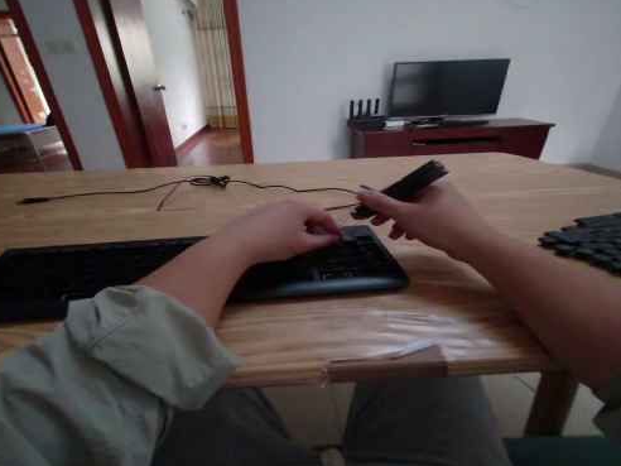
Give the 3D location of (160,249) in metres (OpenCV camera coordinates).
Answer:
(-0.169, 0.024, 0.422)

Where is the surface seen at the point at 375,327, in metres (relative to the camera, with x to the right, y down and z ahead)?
(0.051, 0.101, 0.317)

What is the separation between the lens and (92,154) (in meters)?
2.607

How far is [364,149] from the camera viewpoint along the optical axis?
2550 millimetres

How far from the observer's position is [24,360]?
0.677 feet

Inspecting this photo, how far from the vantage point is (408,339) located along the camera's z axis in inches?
11.90

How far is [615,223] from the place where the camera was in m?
0.500

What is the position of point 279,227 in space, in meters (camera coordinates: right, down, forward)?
(-0.028, -0.006, 0.342)

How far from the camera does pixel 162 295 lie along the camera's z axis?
23.9 centimetres

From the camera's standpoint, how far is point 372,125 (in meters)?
2.523

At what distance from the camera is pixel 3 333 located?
12.08 inches

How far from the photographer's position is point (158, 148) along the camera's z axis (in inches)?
115.42
